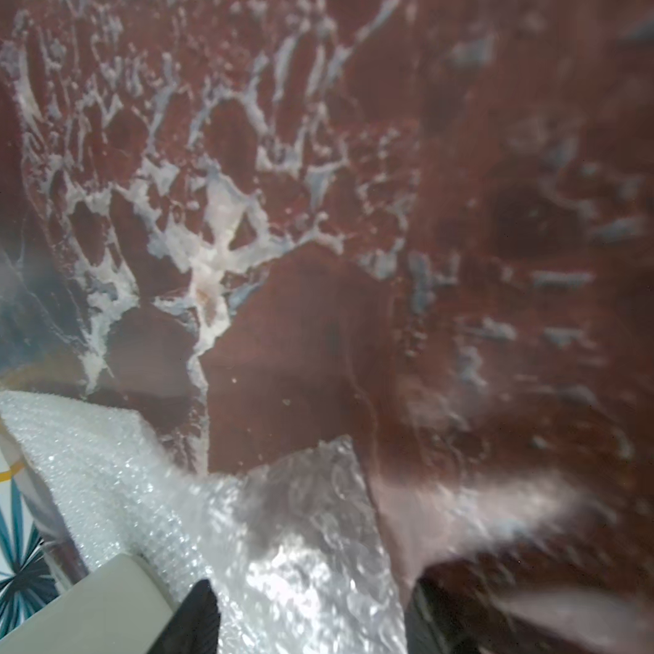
**Looking at the image, how far left or right of the fingertips is the bubble wrap @ <305, 576>?**
2mm left

**how far forward must the claw go to be level with the bubble wrap @ <305, 576>
A: 22mm B: 43mm C: 11mm D: 6mm**
A: 22mm

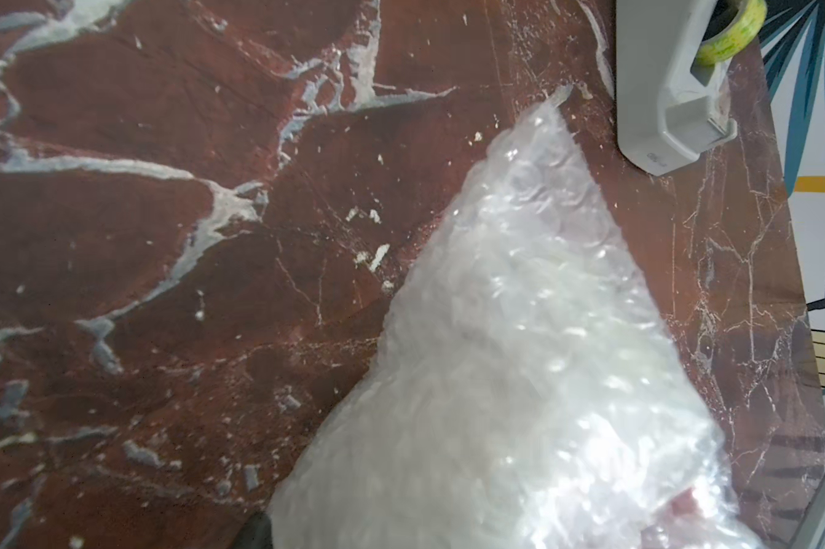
**Looking at the image, how far left or right of the fingertips is the grey tape dispenser @ <677, 54>?
A: 171mm left B: 171mm right**
B: 171mm right

**how far forward must the claw go to be level with the grey tape dispenser @ <677, 54>
A: 199mm B: 94mm**
A: 199mm

